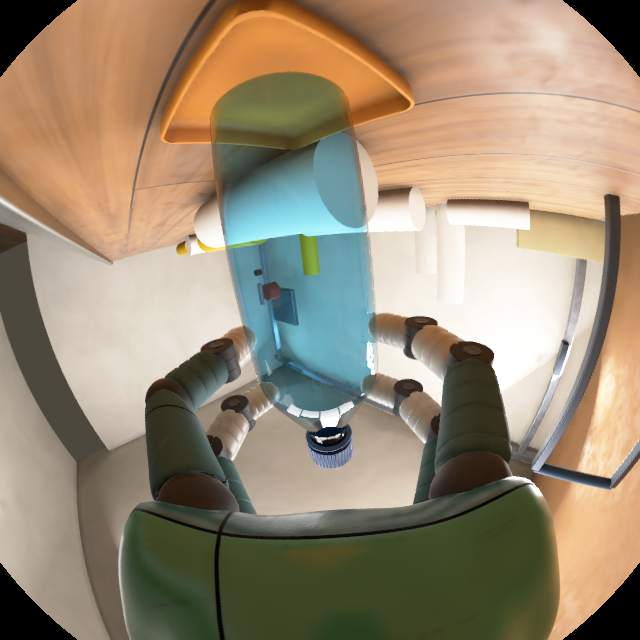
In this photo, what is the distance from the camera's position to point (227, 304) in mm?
2252

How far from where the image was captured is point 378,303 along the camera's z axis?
1674mm

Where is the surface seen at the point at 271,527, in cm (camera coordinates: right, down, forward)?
(-0.7, 3.1, 2.7)

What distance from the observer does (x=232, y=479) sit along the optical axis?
76 mm

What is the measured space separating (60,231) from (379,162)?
16.62 inches

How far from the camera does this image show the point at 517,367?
1066 mm

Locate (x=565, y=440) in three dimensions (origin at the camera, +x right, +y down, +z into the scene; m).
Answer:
(1.374, 0.675, 0.722)

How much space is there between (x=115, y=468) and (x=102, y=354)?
101.8 cm

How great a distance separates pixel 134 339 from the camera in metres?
1.633

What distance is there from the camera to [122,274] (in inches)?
58.05

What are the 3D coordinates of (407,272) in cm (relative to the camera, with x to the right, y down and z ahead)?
(55.1, -29.9, 143.7)

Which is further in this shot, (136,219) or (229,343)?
(136,219)

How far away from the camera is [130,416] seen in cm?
163.6

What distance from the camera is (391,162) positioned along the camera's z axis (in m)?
0.259

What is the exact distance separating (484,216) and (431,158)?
0.409m

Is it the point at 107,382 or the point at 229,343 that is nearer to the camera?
the point at 229,343

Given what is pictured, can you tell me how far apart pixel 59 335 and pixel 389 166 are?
2340 mm

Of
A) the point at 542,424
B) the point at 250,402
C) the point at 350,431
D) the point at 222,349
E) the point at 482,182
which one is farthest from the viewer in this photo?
the point at 542,424

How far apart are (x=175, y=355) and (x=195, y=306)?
0.494m

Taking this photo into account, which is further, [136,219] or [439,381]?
[439,381]

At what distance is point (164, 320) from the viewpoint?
1818mm

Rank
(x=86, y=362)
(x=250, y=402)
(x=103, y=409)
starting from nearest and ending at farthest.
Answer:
1. (x=250, y=402)
2. (x=86, y=362)
3. (x=103, y=409)

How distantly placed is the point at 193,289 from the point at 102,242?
5.488 feet
